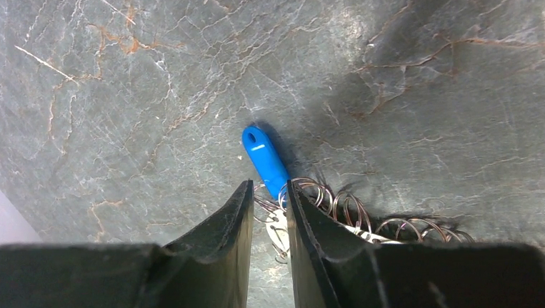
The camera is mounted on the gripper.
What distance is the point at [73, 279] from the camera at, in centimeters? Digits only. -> 3.2
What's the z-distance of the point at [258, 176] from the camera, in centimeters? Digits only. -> 18.0
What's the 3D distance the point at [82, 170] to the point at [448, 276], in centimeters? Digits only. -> 33.3
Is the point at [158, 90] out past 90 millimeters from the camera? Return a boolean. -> true
